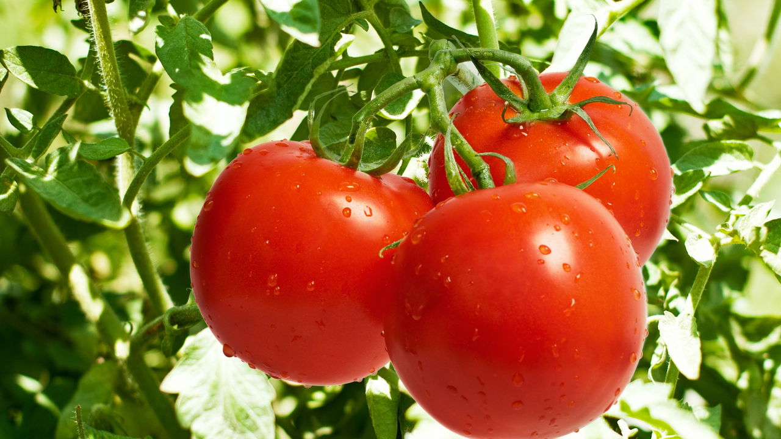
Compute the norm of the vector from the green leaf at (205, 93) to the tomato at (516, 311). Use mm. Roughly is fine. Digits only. 103
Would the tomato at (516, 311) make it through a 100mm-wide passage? Yep
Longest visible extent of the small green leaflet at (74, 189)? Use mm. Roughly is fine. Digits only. 39
